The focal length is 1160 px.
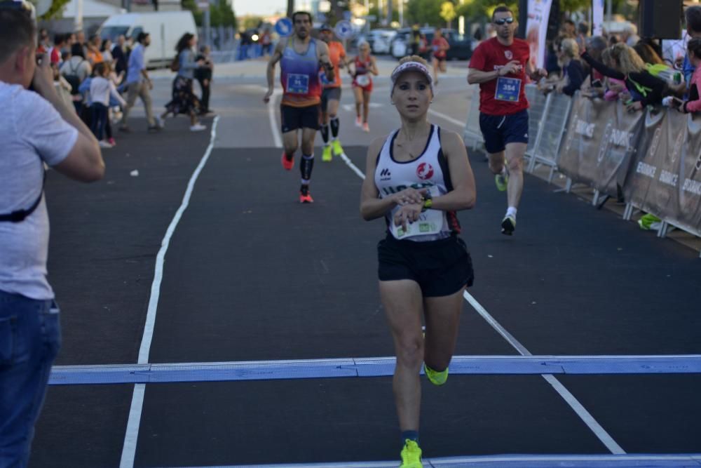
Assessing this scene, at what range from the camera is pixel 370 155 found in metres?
5.41

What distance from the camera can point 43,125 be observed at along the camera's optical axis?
3.74 m

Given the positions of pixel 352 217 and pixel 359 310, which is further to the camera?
pixel 352 217

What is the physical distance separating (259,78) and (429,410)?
40925mm

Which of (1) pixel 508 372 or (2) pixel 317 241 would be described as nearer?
(1) pixel 508 372

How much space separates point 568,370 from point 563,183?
952 cm

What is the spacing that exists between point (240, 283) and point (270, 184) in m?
6.50

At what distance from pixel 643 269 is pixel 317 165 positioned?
8866 mm

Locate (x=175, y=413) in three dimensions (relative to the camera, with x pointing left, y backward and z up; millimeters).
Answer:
(912, -6055, -936)

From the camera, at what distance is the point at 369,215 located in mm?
5312

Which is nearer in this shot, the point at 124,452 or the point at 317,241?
the point at 124,452

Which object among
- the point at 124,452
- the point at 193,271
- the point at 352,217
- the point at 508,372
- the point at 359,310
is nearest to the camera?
the point at 124,452

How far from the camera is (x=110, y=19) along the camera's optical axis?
49719mm

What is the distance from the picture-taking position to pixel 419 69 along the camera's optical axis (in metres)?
5.30

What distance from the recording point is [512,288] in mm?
9133

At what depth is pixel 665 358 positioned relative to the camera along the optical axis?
6.87 metres

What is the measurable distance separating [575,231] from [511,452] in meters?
6.77

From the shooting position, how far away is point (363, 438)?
18.6ft

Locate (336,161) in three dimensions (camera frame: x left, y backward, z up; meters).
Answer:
(0.23, -18.83, 1.17)

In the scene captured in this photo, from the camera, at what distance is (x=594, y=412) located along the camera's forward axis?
19.8 feet

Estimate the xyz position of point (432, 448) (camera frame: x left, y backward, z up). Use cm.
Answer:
(-39, -551, -102)

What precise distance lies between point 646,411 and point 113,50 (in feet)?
91.0

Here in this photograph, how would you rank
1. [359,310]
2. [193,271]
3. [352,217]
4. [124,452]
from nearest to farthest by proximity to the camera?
[124,452] → [359,310] → [193,271] → [352,217]
